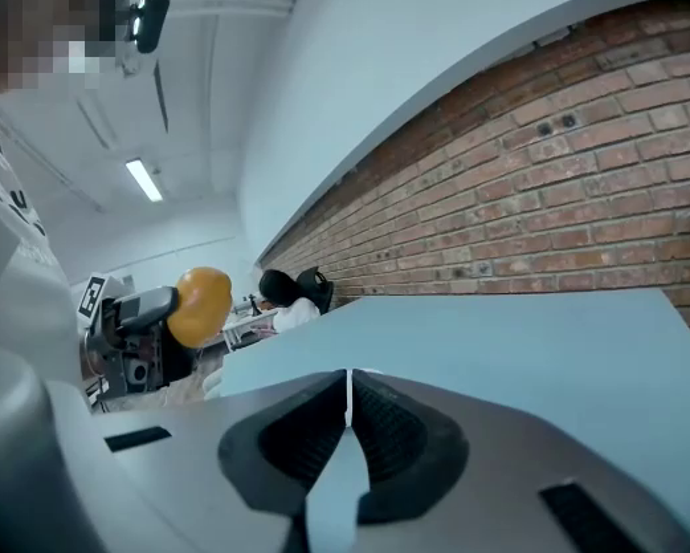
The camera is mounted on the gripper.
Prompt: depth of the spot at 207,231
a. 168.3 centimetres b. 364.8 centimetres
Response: b

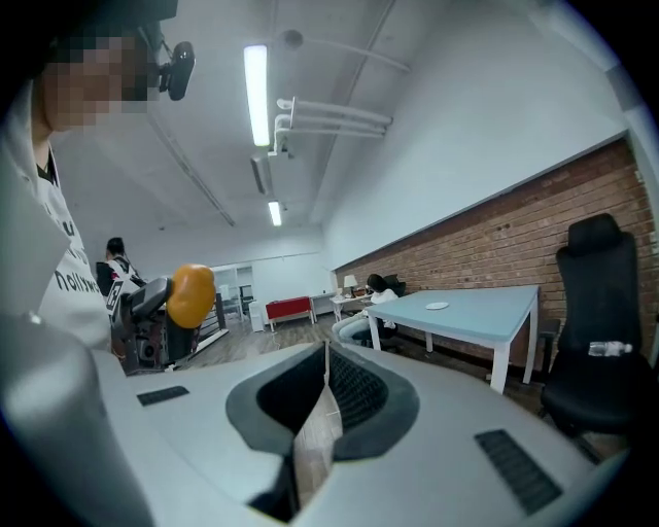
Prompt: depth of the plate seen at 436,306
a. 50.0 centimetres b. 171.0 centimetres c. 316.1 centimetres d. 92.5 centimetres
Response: d

